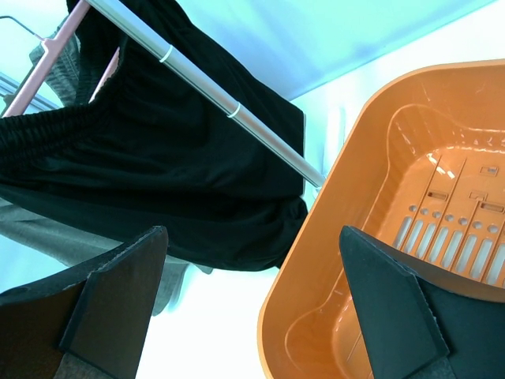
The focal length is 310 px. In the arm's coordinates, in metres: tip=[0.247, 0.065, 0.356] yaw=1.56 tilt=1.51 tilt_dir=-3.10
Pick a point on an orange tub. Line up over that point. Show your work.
Orange tub: at (416, 179)
Going straight down, the gripper lands at: (433, 338)
Error right in the picture ≈ 0.047 m (as if seen from straight overhead; perspective puts the point's pixel left of the landing spot)
Error up in the picture ≈ 0.202 m
Picture right, in the arm's axes = (cos(yaw), sin(yaw)) = (cos(1.56), sin(1.56)) = (0.011, 1.000)
Picture up, in the arm's axes = (-sin(yaw), cos(yaw)) = (-1.000, 0.011)
Move = error right · picture right + error up · picture up = 0.047 · (0.011, 1.000) + 0.202 · (-1.000, 0.011) = (-0.201, 0.049) m
Goal = tip + move = (0.247, 0.065) + (-0.201, 0.049) = (0.046, 0.114) m
Length of the move = √((-0.201)² + 0.049²) = 0.207 m
Lined up before the move (within 0.02 m)? 0.207 ≥ 0.02, so no
